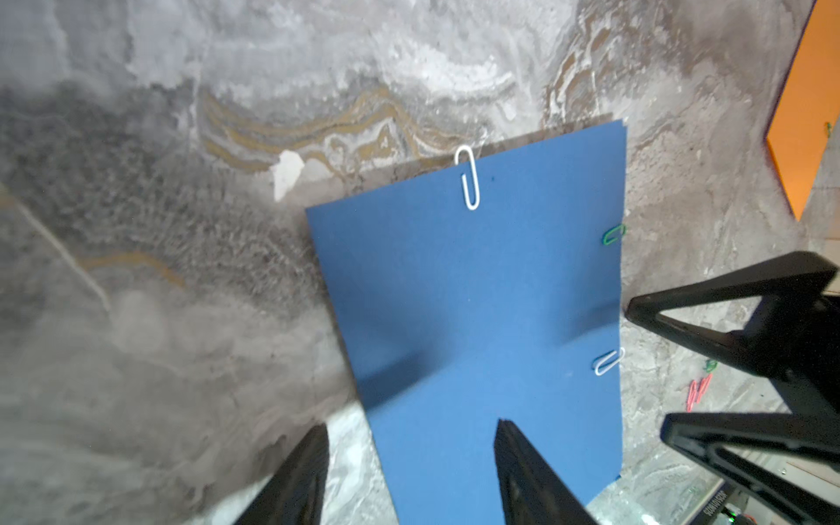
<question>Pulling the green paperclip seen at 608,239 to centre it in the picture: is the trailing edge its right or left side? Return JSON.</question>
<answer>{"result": "right"}</answer>
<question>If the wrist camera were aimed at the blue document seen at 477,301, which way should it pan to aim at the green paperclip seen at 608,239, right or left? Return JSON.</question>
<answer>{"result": "right"}</answer>
